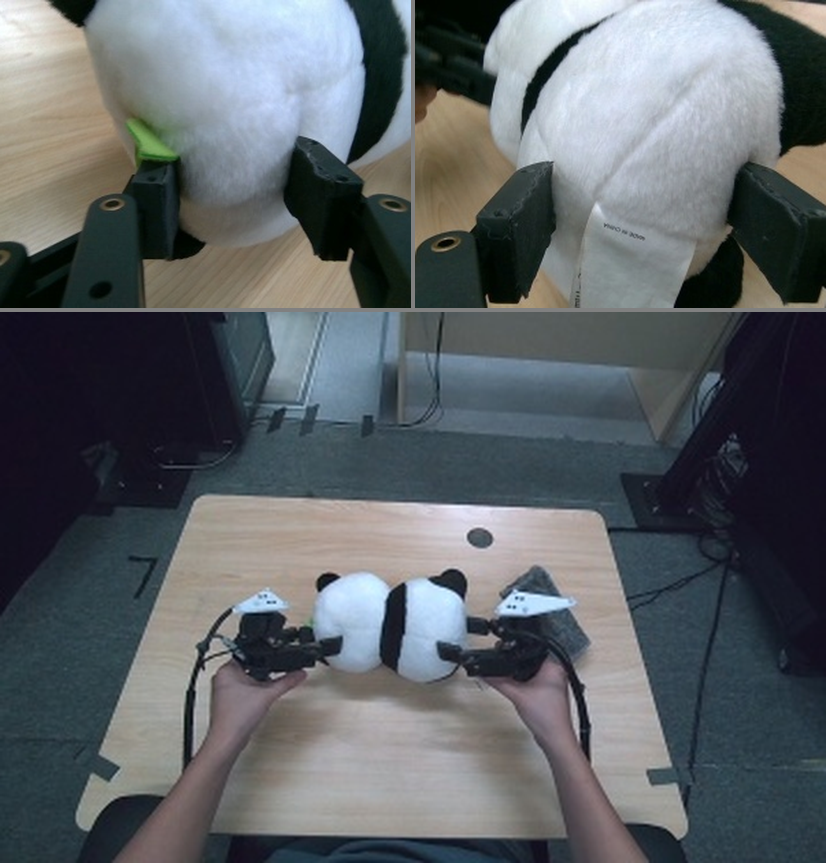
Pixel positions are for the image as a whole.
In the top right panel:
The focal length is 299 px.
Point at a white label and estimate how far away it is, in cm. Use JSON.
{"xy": [629, 267], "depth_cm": 10.7}
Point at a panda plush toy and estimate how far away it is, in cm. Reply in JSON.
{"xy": [656, 124], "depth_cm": 10.1}
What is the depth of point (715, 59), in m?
0.099
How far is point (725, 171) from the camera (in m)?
0.096
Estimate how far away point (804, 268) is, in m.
0.066
